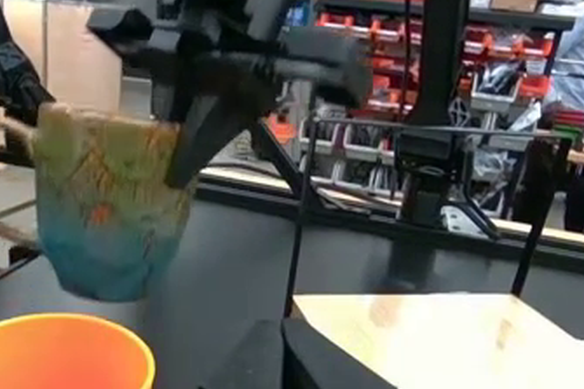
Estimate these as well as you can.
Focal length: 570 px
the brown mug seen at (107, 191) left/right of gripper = left
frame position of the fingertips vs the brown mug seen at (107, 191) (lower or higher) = lower
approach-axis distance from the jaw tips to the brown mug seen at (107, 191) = 21 centimeters
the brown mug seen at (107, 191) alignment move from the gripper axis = left 7 centimeters, then down 3 centimeters
